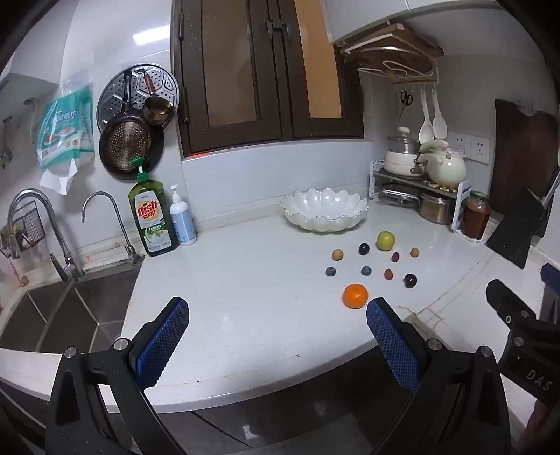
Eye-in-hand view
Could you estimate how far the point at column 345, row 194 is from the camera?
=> 75 cm
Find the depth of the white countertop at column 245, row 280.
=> 46 cm
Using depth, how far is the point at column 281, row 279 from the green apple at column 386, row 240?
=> 28 cm
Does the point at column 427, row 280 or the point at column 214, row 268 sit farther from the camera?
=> the point at column 214, row 268
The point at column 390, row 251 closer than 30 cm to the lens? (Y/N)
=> N
